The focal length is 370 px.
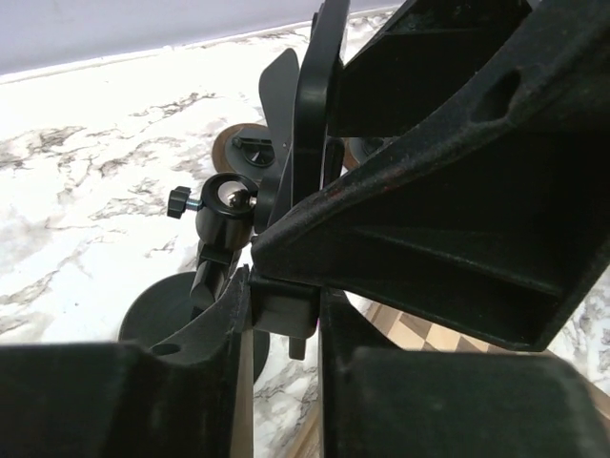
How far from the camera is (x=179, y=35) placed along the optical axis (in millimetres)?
450

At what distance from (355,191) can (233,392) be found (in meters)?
0.054

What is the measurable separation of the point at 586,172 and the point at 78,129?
40.3cm

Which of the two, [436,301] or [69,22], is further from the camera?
[69,22]

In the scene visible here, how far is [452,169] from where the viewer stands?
73mm

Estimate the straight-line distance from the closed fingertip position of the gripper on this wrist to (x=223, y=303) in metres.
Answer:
0.047

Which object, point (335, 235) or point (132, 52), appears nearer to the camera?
point (335, 235)

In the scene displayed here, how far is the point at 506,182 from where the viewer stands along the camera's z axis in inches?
2.90

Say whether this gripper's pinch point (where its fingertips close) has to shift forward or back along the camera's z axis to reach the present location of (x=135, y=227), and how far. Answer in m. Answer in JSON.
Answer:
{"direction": "forward", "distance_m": 0.178}

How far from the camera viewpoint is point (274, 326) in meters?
0.134

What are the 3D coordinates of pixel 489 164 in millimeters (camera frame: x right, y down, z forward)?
(35, -13, 71)

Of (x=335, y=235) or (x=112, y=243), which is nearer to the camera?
(x=335, y=235)

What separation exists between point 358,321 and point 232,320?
32mm

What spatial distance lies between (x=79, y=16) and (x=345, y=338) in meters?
0.434

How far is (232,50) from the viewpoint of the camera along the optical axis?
1.558 ft

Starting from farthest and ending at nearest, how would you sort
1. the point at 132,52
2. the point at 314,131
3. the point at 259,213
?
the point at 132,52 → the point at 259,213 → the point at 314,131

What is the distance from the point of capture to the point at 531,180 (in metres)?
0.072

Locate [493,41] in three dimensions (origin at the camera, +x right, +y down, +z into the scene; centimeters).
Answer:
(6.4, -6.6, 12.7)

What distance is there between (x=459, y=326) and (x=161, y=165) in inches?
13.26

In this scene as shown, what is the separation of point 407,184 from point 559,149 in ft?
0.090

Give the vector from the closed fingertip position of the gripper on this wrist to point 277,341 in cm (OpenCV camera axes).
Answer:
(-1.9, 7.4, 17.4)

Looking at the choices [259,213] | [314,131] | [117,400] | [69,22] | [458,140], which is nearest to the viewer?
[117,400]

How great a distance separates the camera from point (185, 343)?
78 millimetres

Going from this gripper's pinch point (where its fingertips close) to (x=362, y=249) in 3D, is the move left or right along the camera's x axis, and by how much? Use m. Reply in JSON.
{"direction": "right", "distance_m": 0.021}

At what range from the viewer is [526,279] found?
79 mm

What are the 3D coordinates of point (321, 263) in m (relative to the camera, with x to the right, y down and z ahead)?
(0.004, 0.008, 0.105)

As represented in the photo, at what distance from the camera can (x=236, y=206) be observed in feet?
0.524
